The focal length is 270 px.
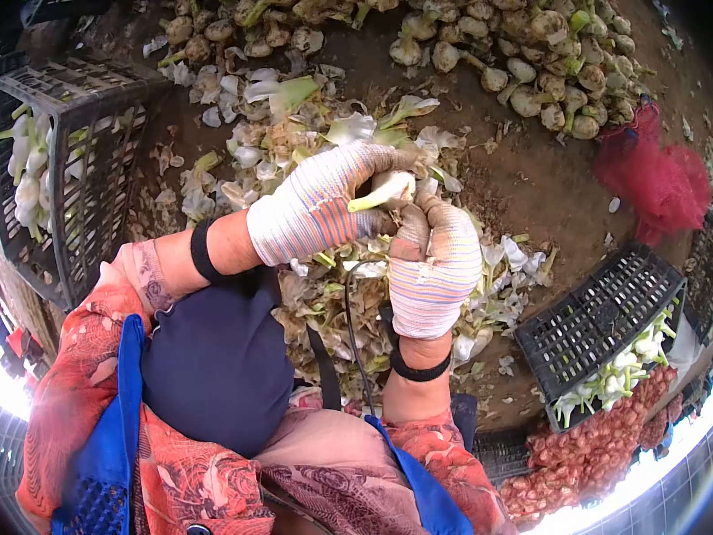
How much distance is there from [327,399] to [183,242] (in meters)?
0.310

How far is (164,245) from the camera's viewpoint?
0.750ft

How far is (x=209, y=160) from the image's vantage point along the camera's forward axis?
1.396ft

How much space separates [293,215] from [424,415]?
0.884 ft

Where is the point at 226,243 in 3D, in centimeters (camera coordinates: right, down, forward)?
(-11.7, -2.2, 22.5)

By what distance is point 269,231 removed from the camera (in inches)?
8.56

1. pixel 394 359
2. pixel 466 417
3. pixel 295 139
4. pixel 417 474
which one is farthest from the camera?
pixel 466 417

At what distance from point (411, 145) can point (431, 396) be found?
35.4 cm

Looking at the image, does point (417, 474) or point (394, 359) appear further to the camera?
point (394, 359)

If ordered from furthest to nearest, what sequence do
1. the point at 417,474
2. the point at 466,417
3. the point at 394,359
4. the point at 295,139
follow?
the point at 466,417, the point at 295,139, the point at 394,359, the point at 417,474

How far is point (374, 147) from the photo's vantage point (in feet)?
0.648

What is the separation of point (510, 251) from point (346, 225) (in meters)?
0.394

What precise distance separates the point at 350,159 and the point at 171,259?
0.192m

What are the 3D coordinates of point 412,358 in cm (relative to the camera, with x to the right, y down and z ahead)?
(5.8, 9.2, 26.4)

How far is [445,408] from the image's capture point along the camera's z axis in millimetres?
305

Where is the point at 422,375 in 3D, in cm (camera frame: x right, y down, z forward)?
(7.1, 11.4, 27.0)

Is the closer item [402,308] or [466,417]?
[402,308]

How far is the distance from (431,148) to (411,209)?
19.0cm

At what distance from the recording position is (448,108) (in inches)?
14.76

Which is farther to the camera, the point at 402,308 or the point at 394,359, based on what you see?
the point at 394,359

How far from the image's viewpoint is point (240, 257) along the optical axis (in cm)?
22.9

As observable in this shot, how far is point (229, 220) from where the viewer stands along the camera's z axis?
22.6 centimetres

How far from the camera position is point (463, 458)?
21.3 centimetres
